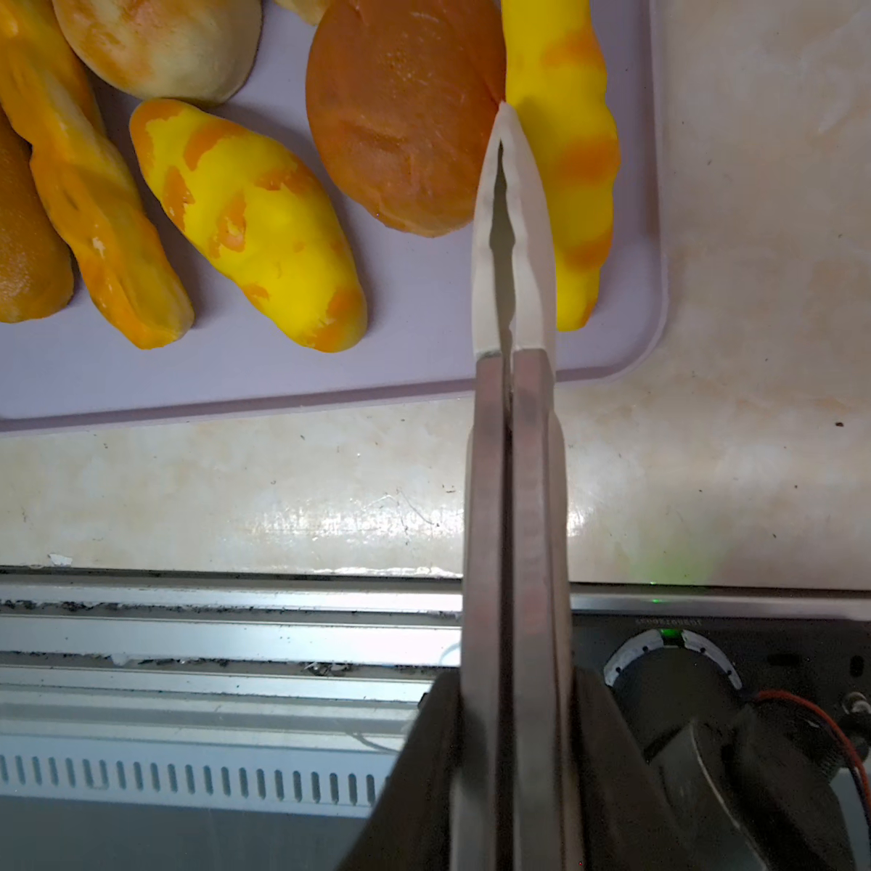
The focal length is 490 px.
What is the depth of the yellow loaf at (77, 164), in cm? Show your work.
Real size ≈ 4.0 cm
Edge pixels: (35, 184), (115, 148)
Apparent size = √((115 - 35)² + (184 - 148)²) = 88 px
Depth = focal length × real size / apparent size = 490 × 4.0 / 88 = 22.3 cm
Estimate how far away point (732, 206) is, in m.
0.224
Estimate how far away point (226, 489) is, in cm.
26.2
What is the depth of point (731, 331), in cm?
23.2
